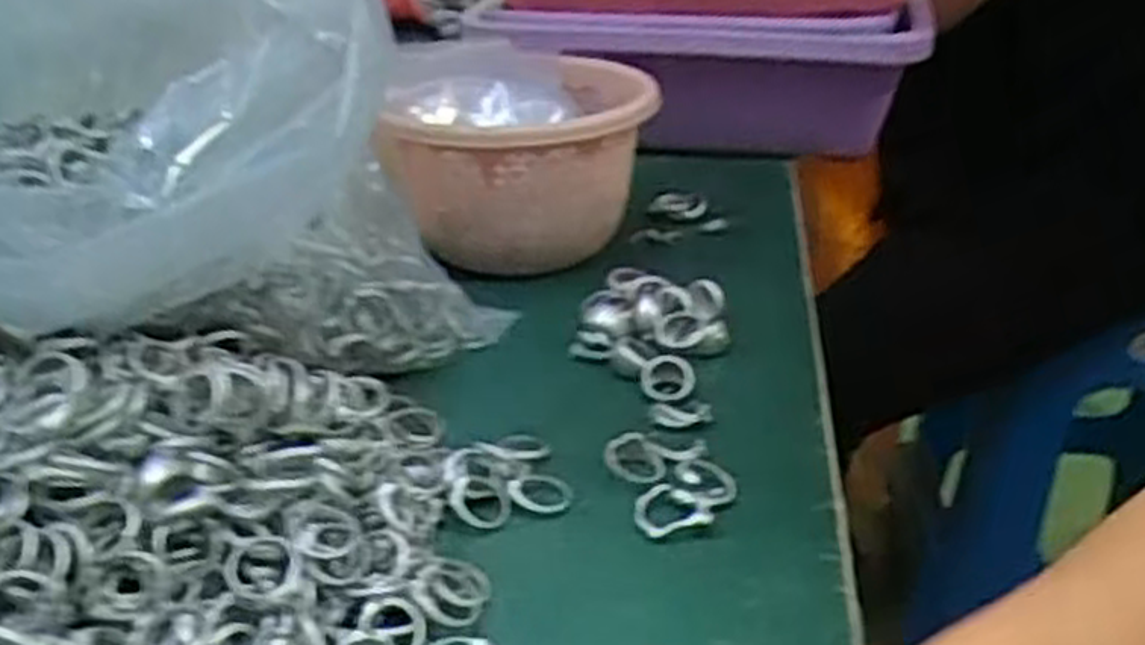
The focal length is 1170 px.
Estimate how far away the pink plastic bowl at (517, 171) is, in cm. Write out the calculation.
Opposite edges: (382, 106), (661, 106)
Actual span: about 14.8 cm
Apparent span = 661 - 382 = 279 px
Depth = focal length * actual span / apparent span = 1170 * 14.8 / 279 = 62.1 cm
